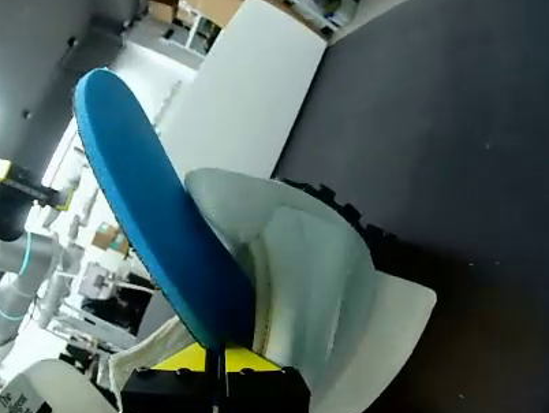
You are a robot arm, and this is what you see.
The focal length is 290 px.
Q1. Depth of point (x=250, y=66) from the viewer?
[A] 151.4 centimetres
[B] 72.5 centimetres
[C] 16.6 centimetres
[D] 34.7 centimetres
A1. D

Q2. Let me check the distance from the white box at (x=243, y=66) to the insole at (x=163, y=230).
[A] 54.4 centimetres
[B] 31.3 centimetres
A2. B

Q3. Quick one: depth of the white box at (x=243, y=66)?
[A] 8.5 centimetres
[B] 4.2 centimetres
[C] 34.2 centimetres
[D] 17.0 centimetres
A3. C

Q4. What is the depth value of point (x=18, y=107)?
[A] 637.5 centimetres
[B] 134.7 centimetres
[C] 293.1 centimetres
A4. C

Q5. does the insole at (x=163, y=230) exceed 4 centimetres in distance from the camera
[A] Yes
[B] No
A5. A

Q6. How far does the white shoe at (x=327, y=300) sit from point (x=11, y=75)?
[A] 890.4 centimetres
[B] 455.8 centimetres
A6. B

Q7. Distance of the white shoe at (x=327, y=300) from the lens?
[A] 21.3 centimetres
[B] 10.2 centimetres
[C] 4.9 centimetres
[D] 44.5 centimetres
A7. B

